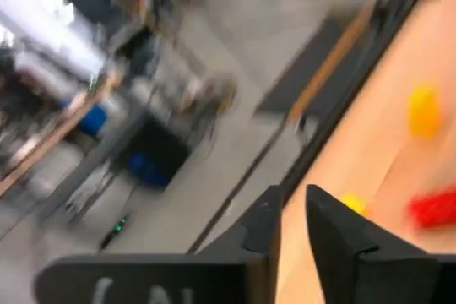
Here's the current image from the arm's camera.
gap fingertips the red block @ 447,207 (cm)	23.5
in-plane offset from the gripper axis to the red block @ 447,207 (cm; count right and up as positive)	16.8, -8.5
